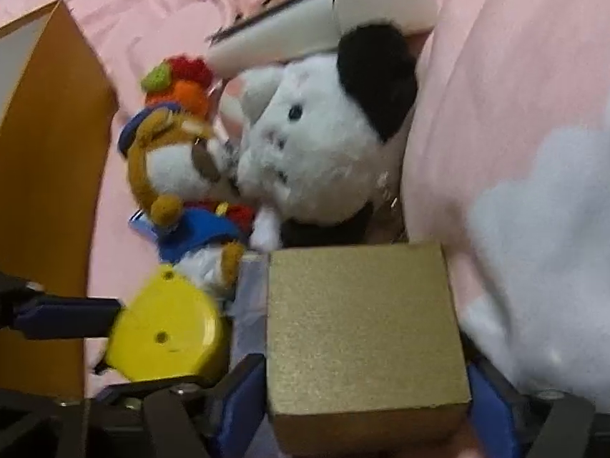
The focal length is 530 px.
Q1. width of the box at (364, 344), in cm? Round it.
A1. 5 centimetres

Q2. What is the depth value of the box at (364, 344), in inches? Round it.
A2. 5 inches

